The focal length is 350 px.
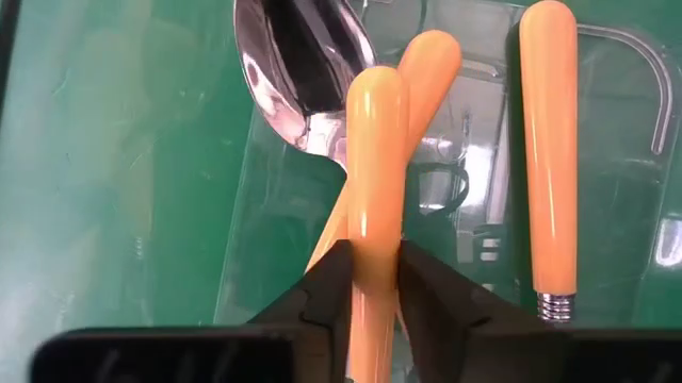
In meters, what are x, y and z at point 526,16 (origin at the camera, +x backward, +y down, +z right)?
(-0.105, -0.055, 0.056)

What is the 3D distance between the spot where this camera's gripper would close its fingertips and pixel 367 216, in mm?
22

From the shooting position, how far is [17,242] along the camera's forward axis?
0.437 ft

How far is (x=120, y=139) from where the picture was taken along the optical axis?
129 mm

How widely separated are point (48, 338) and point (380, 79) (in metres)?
0.16

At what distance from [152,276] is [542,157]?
14.1cm

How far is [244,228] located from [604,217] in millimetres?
124

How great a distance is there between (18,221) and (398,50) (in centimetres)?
15.7

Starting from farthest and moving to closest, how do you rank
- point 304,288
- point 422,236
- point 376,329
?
1. point 422,236
2. point 376,329
3. point 304,288

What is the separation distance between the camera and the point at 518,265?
0.11 m

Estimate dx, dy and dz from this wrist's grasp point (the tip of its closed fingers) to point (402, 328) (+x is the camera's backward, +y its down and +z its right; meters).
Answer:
(-0.003, 0.025, 0.009)

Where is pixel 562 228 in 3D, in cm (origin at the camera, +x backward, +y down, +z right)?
(-10.3, 1.0, 6.6)

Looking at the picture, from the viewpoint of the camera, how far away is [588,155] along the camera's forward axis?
0.12m

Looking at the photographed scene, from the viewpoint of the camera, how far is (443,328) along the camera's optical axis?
68 mm

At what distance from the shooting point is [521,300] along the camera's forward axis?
0.375 feet

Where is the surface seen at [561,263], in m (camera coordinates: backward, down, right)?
(-0.104, 0.021, 0.066)

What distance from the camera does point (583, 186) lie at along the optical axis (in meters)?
0.12

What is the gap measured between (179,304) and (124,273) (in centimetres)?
2.5

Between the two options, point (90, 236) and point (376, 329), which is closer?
point (376, 329)

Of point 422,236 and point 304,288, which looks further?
point 422,236

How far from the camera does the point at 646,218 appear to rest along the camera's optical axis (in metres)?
0.11

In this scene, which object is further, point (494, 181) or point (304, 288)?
point (494, 181)

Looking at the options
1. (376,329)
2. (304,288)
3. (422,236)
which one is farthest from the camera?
(422,236)

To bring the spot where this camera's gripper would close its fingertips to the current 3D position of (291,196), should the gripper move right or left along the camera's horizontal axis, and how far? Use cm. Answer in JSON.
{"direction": "left", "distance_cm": 2.9}

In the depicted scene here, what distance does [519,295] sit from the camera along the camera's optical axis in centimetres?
11.4

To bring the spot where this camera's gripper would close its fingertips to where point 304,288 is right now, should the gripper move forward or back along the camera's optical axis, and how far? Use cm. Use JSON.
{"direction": "back", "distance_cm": 3.7}

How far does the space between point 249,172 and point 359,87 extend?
0.06m
